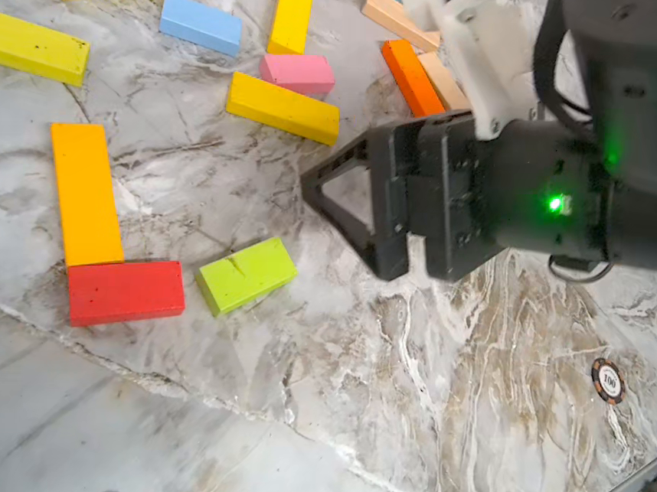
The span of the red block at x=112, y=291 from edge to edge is 3.2 centimeters.
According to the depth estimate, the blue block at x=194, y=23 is 40.0 centimeters from the camera.
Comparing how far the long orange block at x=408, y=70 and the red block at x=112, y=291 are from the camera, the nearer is the red block.
